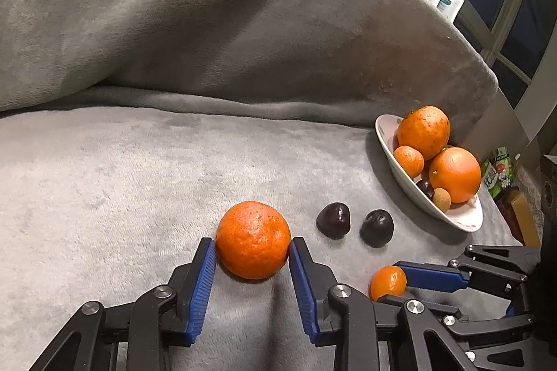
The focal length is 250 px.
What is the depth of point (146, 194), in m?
0.14
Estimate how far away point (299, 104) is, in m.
0.25
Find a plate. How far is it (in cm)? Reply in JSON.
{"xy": [465, 217], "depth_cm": 20.2}
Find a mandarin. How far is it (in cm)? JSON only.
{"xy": [424, 129], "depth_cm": 21.4}
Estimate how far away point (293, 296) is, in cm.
12.6
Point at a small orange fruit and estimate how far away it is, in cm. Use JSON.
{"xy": [254, 235], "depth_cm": 11.2}
